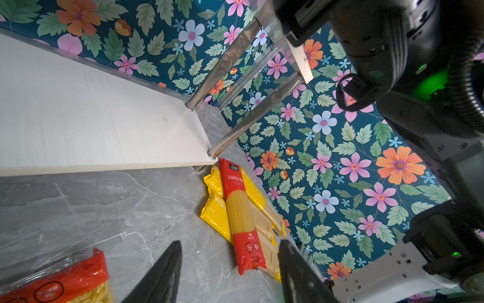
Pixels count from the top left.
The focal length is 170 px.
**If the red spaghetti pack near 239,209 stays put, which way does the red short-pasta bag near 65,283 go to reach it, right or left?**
right

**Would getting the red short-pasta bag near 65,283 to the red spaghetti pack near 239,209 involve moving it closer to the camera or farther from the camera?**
farther

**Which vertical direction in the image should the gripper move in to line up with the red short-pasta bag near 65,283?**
down

